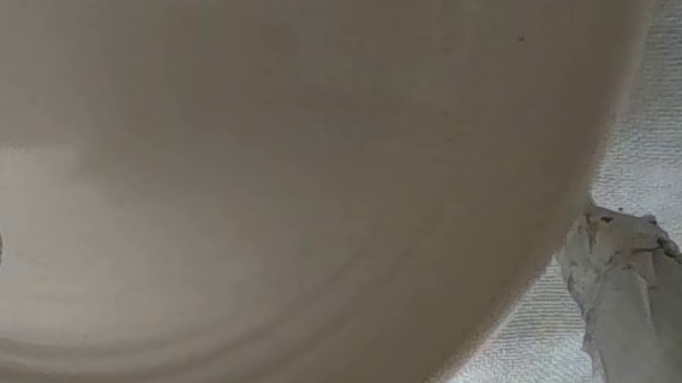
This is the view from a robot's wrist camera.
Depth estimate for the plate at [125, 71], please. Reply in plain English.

Depth: 151 mm.

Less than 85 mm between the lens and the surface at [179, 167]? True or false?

False.

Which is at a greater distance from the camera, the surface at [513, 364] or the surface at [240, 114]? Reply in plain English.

My answer is the surface at [513, 364].

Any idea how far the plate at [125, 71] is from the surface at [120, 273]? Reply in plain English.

Roughly 40 mm in a straight line.

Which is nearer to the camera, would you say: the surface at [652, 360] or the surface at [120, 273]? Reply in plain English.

I'd say the surface at [652, 360].

